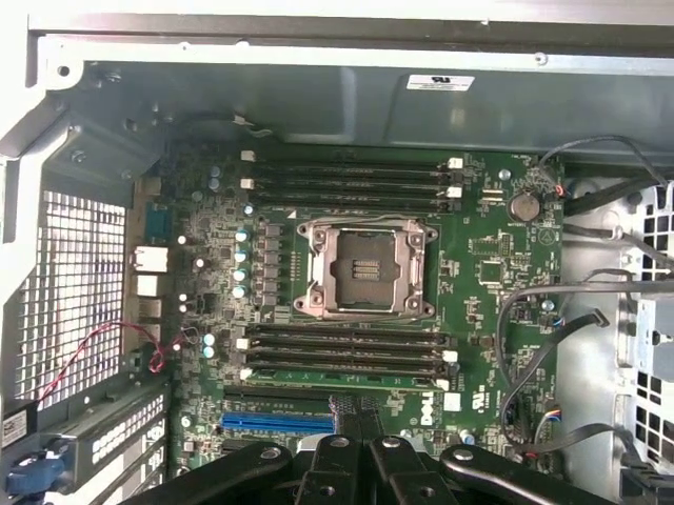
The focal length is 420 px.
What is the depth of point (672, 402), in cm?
27.7
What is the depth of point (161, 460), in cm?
31.0
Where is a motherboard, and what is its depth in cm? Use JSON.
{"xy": [338, 270], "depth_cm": 31.1}
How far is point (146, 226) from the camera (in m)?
0.31
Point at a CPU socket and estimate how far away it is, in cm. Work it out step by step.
Pixel: (365, 263)
Edges: (308, 269), (423, 269)
Size in pixels = 423 - 308 = 115 px
True size: about 8.6 cm
Depth = focal length * true size / size in pixels = 420 * 8.6 / 115 = 31.4 cm
